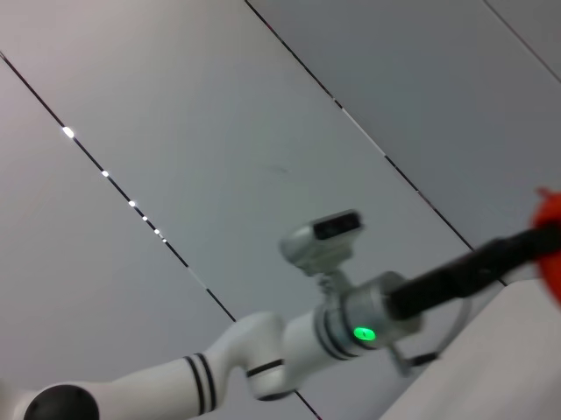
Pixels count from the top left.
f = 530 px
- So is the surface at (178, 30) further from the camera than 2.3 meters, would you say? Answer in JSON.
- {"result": false}
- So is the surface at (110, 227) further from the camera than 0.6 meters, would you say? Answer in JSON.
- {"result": true}
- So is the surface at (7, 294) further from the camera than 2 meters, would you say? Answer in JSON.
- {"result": false}
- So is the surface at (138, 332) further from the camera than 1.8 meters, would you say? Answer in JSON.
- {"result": false}
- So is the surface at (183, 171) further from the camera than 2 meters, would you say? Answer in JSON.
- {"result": false}
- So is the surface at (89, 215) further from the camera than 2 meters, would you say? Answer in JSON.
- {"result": false}
